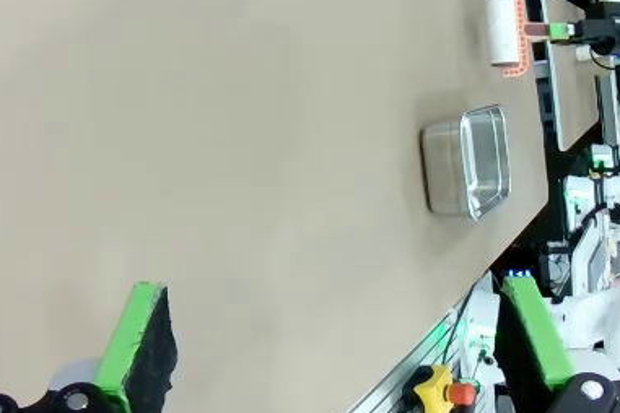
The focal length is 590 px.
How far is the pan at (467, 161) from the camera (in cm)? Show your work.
True size ≈ 11.8 cm
Opposite edges: (460, 116), (472, 221)
Apparent size = √((472 − 460)² + (221 − 116)²) = 106 px
Depth = focal length × true size / apparent size = 590 × 11.8 / 106 = 65.7 cm
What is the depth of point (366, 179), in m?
0.56
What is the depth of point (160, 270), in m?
0.34
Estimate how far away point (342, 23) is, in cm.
55.4
